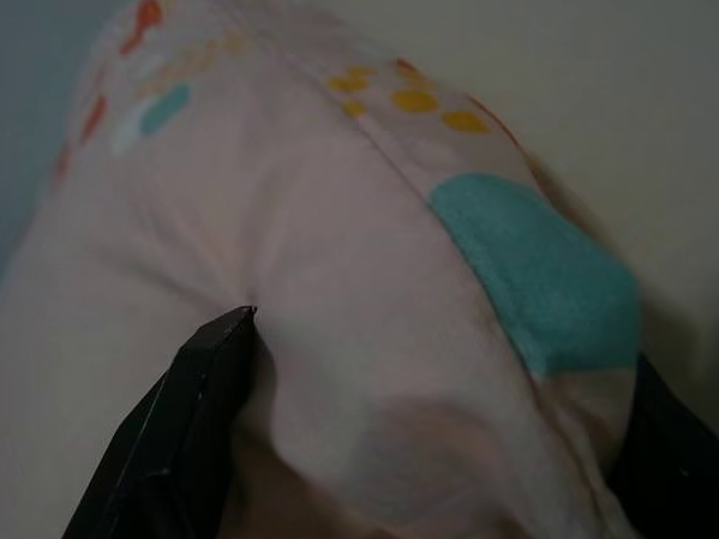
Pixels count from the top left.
the pillow located at (x=359, y=276) distance from lens = 3.3 inches
distance from camera to the spot at pixel (x=389, y=216) = 3.3 inches
the spot at pixel (x=413, y=114) z-depth = 4.2 inches
the spot at pixel (x=300, y=442) depth from viewpoint = 3.4 inches
closer to camera (the spot at pixel (x=274, y=532) vs the spot at pixel (x=604, y=354)) = the spot at pixel (x=604, y=354)
the spot at pixel (x=427, y=307) distance from lens = 2.8 inches
